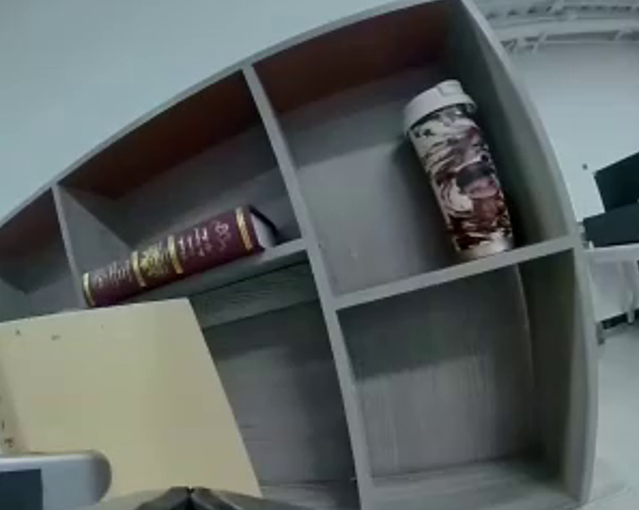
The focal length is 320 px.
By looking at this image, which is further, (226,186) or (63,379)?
(226,186)

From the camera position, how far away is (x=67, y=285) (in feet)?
1.583

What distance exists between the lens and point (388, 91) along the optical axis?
46.2cm

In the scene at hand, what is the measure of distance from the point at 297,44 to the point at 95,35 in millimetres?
522

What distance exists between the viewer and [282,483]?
16.96 inches

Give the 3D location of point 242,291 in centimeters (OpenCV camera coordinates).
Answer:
(-10.5, 4.9, 44.1)

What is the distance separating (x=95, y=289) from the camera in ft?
1.005

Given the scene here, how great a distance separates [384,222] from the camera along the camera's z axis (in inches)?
17.83

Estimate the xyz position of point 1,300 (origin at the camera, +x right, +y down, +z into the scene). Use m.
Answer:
(-0.603, 0.059, 0.426)

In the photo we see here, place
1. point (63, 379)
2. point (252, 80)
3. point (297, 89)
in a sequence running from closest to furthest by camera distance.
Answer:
1. point (63, 379)
2. point (252, 80)
3. point (297, 89)

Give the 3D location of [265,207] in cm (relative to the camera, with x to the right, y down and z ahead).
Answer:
(-7.3, -6.8, 46.3)

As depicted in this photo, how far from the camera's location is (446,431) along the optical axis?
1.388 ft

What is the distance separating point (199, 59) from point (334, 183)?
1.053ft

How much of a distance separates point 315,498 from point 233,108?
53.3 centimetres

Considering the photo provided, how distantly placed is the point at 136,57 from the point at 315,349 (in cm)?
60.7

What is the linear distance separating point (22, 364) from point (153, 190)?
1.398ft

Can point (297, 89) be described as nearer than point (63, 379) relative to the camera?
No

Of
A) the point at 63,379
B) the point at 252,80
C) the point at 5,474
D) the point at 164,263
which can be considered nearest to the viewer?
the point at 5,474

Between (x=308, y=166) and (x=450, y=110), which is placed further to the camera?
(x=308, y=166)

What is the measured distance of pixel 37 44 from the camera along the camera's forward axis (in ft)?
1.807

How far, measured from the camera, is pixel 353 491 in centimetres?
38.7

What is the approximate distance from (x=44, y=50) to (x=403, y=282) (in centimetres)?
88.9

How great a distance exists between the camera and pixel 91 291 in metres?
0.306
